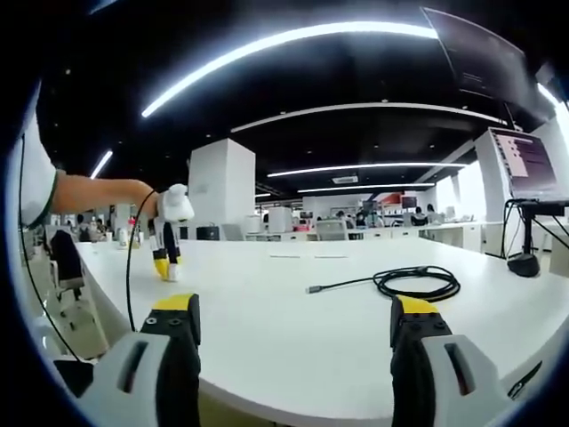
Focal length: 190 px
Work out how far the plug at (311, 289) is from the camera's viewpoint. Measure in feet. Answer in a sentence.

From the viewpoint of this photo, the plug at (311, 289) is 1.0 ft away.

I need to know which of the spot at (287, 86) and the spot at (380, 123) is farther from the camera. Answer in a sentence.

In this photo, of the spot at (287, 86) and the spot at (380, 123), the more distant one is the spot at (380, 123).

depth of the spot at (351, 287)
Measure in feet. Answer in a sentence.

The spot at (351, 287) appears at a camera distance of 1.0 ft.

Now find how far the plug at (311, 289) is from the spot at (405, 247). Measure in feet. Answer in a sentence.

Between the spot at (405, 247) and the plug at (311, 289), the distance is 1.9 ft.

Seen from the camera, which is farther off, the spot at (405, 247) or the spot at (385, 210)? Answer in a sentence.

From the camera's viewpoint, the farther of the spot at (405, 247) and the spot at (385, 210) is the spot at (385, 210).

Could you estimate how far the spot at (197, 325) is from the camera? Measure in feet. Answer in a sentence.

The camera is separated from the spot at (197, 325) by 0.3 ft.

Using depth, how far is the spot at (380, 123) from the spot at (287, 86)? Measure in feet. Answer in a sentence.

The real-world distance between the spot at (380, 123) and the spot at (287, 86) is approximately 6.2 ft.

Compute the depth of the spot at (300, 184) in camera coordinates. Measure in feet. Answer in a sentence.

The spot at (300, 184) is at a depth of 18.8 ft.

